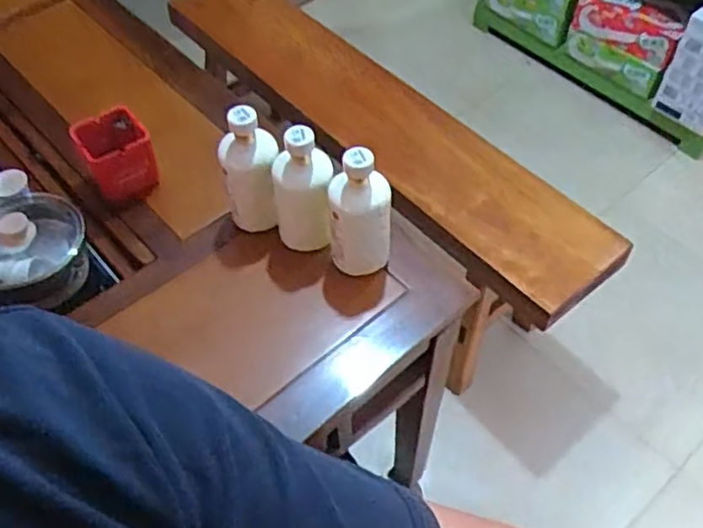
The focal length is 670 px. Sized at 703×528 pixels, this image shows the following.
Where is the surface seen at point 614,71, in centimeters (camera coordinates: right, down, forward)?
(91.9, -67.2, 234.5)

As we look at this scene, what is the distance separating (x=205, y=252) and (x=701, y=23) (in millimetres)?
1790

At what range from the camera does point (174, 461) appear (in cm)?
24.1

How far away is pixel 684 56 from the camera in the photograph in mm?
2128

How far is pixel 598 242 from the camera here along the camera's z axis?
54.10 inches

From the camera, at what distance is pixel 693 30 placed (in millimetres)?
2071

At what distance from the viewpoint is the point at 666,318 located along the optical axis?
6.001 ft

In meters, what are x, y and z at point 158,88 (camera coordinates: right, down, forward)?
(-0.366, -0.334, 1.278)

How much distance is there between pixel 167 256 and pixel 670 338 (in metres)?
1.40

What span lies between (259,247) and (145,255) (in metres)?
0.18

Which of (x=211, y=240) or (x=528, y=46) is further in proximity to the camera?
(x=528, y=46)

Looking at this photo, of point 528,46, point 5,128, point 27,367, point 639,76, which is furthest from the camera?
point 528,46

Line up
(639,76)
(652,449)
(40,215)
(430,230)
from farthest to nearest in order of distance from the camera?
(639,76) → (652,449) → (430,230) → (40,215)

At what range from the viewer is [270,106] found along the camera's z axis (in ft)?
6.43

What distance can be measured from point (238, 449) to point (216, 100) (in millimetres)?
1044

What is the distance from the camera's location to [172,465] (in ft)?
0.79

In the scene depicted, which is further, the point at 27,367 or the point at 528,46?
the point at 528,46

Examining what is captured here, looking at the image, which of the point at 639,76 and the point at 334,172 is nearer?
the point at 334,172

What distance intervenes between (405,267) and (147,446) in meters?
0.75

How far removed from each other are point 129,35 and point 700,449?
63.68 inches

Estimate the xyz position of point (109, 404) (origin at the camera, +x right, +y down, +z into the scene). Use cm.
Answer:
(-8.4, 4.8, 23.2)

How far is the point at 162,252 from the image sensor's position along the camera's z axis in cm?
102.9

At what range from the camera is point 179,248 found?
1021mm
